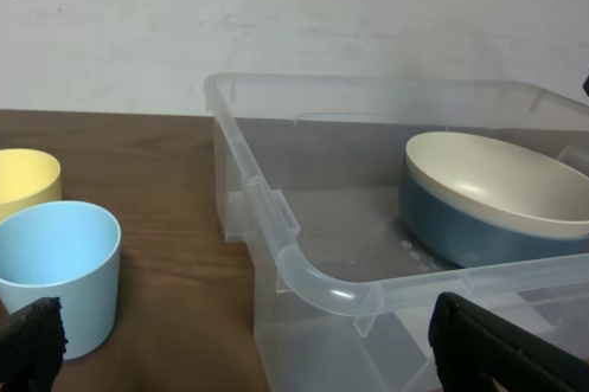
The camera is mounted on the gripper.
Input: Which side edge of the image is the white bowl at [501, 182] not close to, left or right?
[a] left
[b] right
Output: a
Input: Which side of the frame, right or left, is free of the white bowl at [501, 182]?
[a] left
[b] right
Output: a
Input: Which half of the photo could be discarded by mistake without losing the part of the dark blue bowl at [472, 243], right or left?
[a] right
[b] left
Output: b
